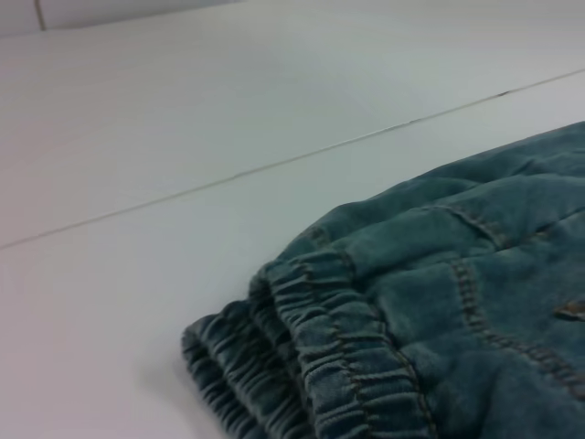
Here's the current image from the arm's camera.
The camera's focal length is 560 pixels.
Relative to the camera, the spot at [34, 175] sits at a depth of 17 inches.
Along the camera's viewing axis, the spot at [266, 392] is 9 inches out.
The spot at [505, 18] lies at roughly 30 inches from the camera.
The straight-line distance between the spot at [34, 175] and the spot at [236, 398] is 11 inches.
